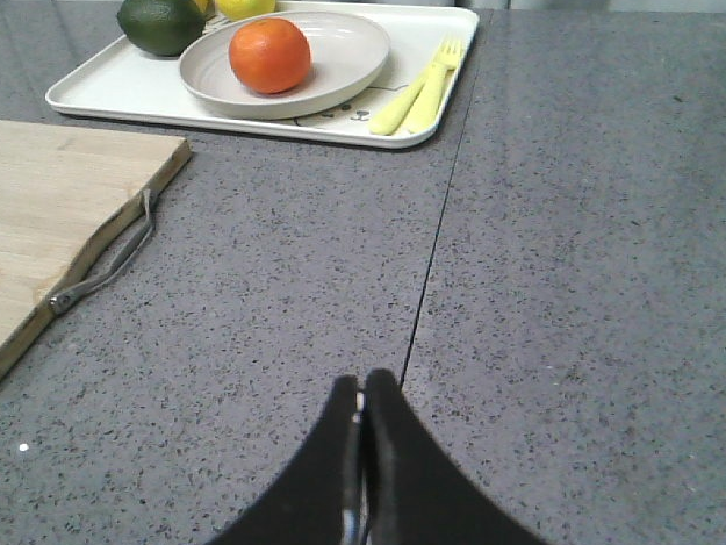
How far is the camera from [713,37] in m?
0.560

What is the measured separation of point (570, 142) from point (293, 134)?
0.729ft

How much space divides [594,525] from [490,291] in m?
0.139

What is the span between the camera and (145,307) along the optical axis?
35.6cm

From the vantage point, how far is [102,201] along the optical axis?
0.409 metres

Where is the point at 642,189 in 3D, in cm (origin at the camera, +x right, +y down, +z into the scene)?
(19.6, -5.8, 40.3)

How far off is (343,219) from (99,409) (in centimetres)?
19.3

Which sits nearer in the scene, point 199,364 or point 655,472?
point 655,472

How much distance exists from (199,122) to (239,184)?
92 mm

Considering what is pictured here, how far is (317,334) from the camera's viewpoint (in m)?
0.332

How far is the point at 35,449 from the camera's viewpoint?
0.963ft

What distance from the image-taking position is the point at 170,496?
0.271m

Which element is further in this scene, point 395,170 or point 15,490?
point 395,170

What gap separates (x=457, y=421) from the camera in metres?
0.287

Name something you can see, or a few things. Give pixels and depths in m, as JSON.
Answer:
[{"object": "plate", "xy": [353, 47], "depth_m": 0.586}, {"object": "tray", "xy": [121, 88], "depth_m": 0.562}]

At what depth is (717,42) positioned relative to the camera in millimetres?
553

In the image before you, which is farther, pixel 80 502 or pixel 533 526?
pixel 80 502

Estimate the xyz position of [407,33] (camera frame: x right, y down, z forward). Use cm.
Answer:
(4.7, -25.6, 60.9)
